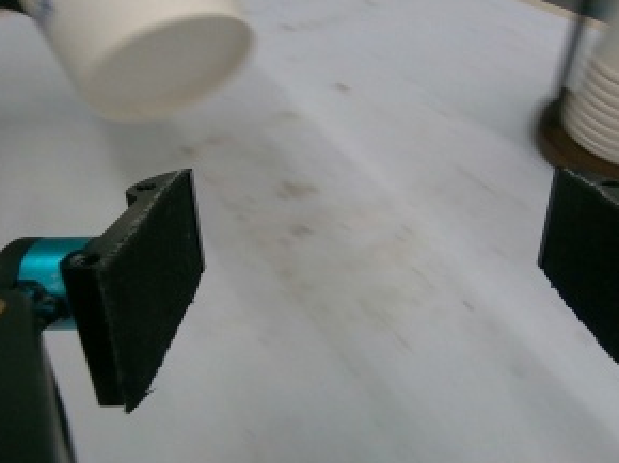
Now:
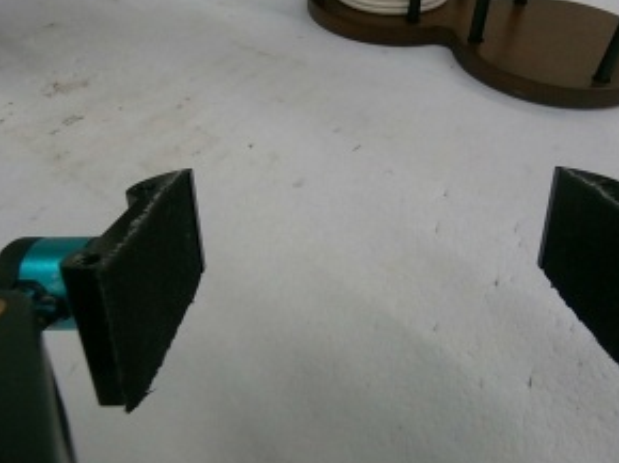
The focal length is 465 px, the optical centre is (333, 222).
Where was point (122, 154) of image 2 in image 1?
[343, 283]
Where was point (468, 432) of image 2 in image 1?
out of view
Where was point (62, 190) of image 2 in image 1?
[289, 313]
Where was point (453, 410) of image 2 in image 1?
out of view
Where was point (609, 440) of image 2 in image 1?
out of view
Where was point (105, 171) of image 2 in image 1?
[327, 300]
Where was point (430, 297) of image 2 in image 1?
out of view
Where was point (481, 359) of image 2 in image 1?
out of view
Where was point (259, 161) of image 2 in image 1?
[475, 327]
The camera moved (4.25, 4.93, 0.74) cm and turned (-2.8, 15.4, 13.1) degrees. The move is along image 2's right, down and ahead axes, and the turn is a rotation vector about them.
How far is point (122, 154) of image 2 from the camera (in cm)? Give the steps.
Same point in image 1: (343, 283)
Lens distortion: small
With the camera's turn undone = (343, 283) rotated by (2.8, -15.4, -13.1) degrees = (229, 272)
Shift in y = 272 - 154 = 118 px
Pixels from centre = 272 - 222 = 50 px
Depth = (focal length * move down - pixels from centre * move ahead) / shift = (465 * 4.93 - 50 * 0.74) / 118 = (2292.45 - 37) / 118 = 2255.45 / 118 = 19.1 cm
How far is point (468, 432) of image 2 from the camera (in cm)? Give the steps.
Same point in image 1: out of view, so can't triangulate
Depth by eye ≈ 11.6 cm
